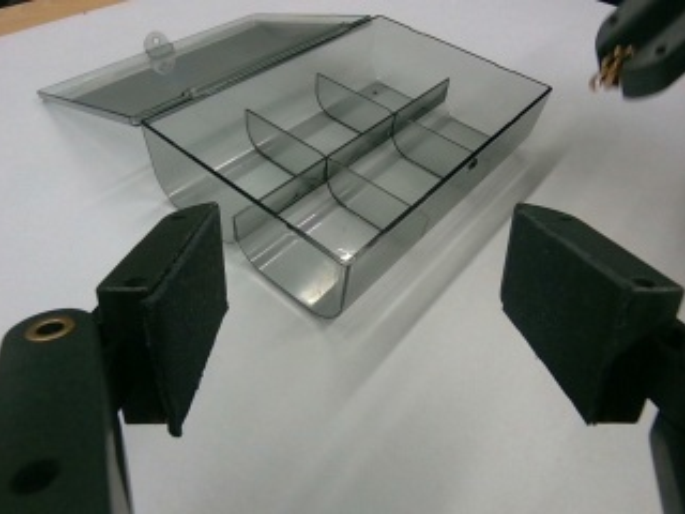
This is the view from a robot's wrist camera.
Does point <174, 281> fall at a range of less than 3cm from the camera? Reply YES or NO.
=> NO.
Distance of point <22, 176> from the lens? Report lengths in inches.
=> Estimated at 9.5in.
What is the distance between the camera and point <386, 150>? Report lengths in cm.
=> The camera is 27.6cm from point <386, 150>.
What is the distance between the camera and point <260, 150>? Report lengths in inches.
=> It's about 10.4in away.
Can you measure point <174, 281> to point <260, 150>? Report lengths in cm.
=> Best guess: 19.9cm.
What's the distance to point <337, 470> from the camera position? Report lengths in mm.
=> 160mm from the camera.
